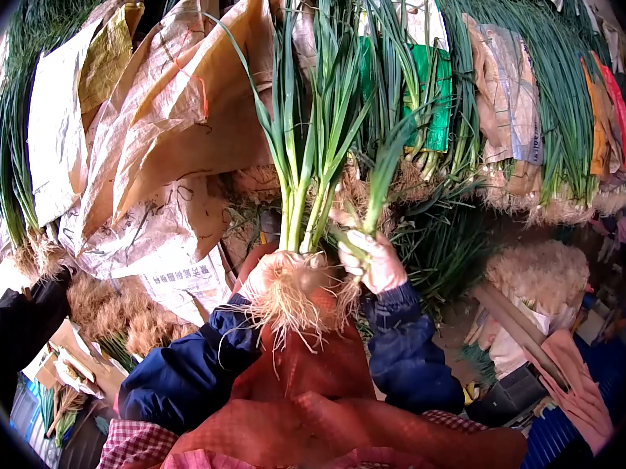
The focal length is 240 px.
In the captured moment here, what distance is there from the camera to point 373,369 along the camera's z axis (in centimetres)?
30.5

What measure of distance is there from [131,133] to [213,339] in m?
0.326

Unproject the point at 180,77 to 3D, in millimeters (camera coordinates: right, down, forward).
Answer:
(-237, -274, 309)

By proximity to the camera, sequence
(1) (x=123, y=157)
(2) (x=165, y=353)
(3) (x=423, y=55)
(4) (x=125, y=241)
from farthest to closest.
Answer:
(4) (x=125, y=241), (3) (x=423, y=55), (1) (x=123, y=157), (2) (x=165, y=353)

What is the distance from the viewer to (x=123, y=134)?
0.277 m

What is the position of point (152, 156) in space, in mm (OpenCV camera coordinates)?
(-266, -124, 316)

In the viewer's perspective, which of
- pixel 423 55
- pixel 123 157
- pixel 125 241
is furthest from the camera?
pixel 125 241

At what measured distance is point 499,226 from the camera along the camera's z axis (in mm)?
1157

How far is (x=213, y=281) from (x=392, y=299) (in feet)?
3.306

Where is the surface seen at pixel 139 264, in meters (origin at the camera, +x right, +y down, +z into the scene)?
(-0.933, 0.177, 1.037)

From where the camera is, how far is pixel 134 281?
1.091 m

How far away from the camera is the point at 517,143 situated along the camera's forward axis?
0.459 metres

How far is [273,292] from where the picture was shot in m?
0.299

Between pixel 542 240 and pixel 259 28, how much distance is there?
2234mm

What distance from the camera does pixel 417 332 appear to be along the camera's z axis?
0.297m

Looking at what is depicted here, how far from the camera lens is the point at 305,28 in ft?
1.255

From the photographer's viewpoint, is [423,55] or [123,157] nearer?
[123,157]

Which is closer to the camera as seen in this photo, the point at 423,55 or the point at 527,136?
the point at 423,55

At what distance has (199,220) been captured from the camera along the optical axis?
1.555ft

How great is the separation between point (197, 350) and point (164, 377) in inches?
2.36

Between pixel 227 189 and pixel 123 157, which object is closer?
pixel 123 157

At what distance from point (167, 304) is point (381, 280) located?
123.1cm

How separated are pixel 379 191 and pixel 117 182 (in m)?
0.397
